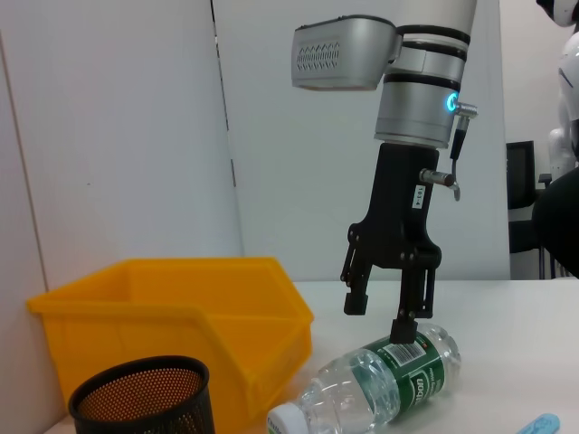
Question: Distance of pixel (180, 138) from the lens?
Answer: 732 mm

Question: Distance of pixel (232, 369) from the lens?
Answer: 424 mm

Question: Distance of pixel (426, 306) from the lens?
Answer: 393 mm

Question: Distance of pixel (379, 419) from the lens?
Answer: 422 mm

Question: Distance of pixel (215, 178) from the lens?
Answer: 820 mm

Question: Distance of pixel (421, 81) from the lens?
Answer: 357 mm

